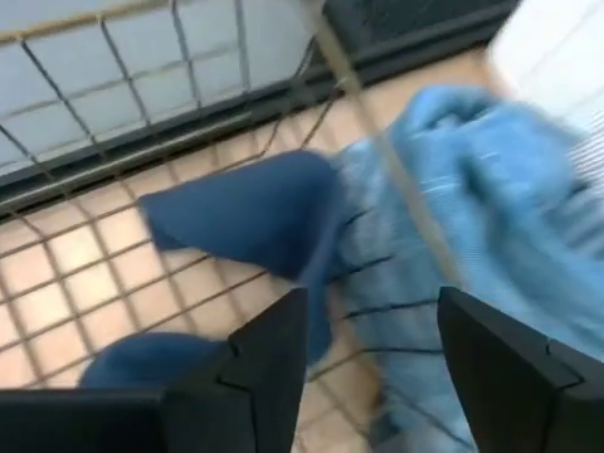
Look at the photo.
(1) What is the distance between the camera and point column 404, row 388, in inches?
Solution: 8.6in
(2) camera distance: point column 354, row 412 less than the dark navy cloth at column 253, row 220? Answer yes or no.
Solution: no
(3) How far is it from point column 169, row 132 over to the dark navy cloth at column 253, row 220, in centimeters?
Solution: 9.9cm
